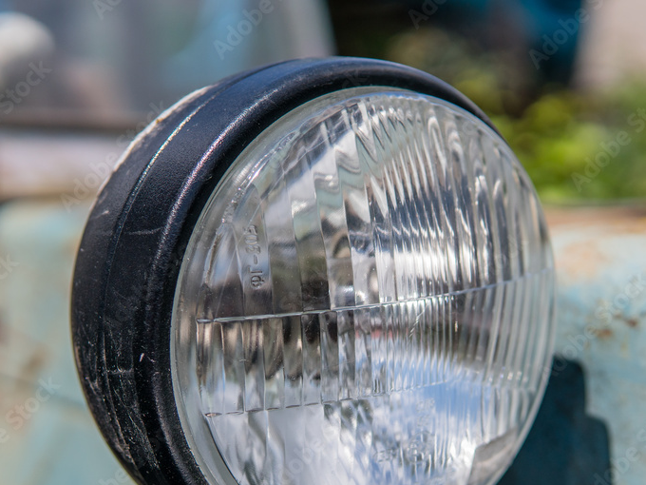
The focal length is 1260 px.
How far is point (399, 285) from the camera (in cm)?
45.4
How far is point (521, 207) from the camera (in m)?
0.497
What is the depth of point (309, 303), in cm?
44.3
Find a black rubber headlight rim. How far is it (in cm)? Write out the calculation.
Pixel: (151, 275)
Edge pixels: (136, 480), (242, 73)
Span in pixels = sqrt((242 - 136)**2 + (480 - 73)**2) = 421 px
True span ~ 14.8 cm
Distance = focal length * true span / span in pixels = 1260 * 14.8 / 421 = 44.3 cm
